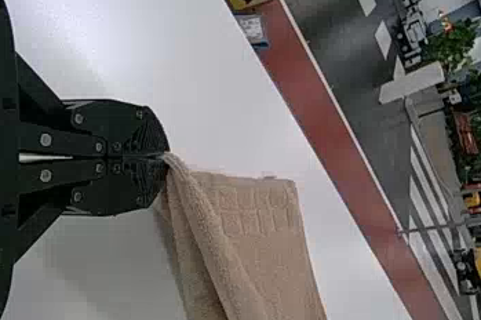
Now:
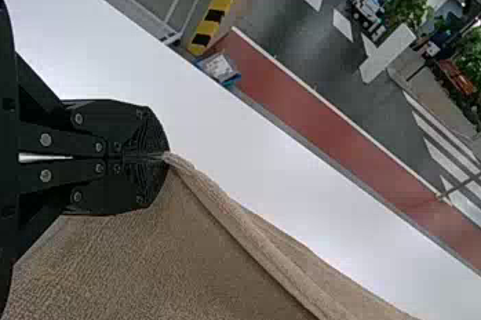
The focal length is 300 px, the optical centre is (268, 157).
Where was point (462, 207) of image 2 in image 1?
[416, 249]
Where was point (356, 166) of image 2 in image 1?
[339, 174]
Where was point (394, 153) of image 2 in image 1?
[378, 177]
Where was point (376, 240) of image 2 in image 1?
[325, 229]
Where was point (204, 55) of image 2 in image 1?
[242, 11]
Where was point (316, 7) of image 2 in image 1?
[366, 11]
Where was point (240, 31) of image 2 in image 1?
[285, 3]
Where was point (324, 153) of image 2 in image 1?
[315, 150]
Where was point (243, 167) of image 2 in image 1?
[238, 119]
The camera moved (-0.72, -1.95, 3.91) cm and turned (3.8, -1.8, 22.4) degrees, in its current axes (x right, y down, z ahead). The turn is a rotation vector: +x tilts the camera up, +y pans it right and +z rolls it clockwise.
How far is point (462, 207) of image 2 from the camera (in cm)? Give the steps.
Same point in image 1: (416, 249)
Lens distortion: small
Without the rotation = (416, 249) rotated by (-3.8, 1.8, -22.4) degrees = (459, 204)
Parallax in x = 459 − 462 = -3 px, too small to triangulate
Estimated depth ≈ 362.3 cm
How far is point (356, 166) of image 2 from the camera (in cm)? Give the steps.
Same point in image 1: (339, 174)
Lens distortion: small
Without the rotation = (339, 174) rotated by (-3.8, 1.8, -22.4) degrees = (354, 163)
Parallax in y = 163 − 166 = -3 px, too small to triangulate
Estimated depth ≈ 254.8 cm
